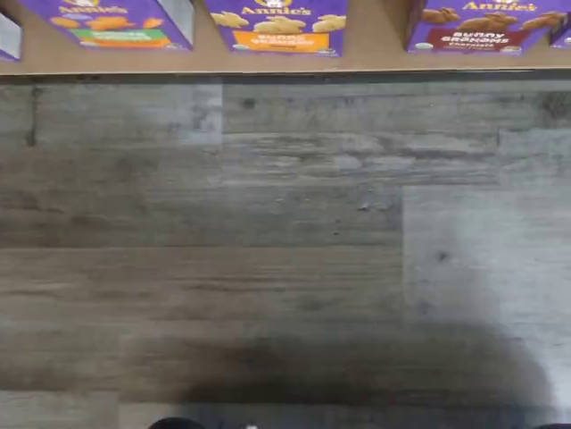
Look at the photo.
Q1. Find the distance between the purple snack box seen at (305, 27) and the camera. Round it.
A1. Approximately 0.56 metres

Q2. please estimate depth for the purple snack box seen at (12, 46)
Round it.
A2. Approximately 0.67 metres

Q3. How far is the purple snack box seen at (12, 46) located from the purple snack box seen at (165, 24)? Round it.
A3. Approximately 0.23 metres

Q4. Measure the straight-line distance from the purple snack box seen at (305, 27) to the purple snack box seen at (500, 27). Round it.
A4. Approximately 0.20 metres

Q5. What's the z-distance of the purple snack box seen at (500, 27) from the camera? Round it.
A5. Approximately 0.56 metres

